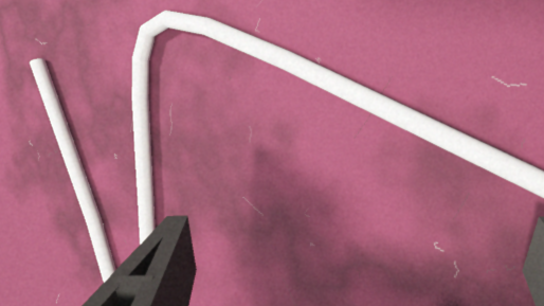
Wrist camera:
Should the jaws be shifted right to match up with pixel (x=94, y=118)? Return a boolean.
False

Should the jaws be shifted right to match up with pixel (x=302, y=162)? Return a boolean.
False

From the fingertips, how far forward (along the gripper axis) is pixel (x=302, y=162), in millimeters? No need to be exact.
33

